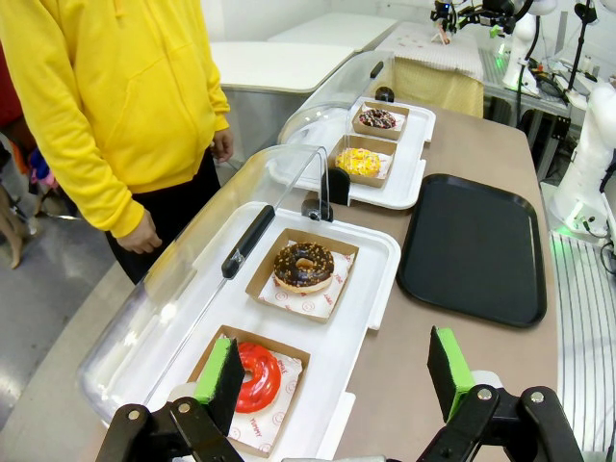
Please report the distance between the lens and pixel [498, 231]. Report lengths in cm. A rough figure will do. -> About 61 cm
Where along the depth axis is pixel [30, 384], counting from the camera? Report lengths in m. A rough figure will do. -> About 1.20 m
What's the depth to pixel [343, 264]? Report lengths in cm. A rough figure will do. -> About 55 cm
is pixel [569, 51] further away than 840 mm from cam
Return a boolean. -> True
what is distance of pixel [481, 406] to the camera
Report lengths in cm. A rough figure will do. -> About 8 cm
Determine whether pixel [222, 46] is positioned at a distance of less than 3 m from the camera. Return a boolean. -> True
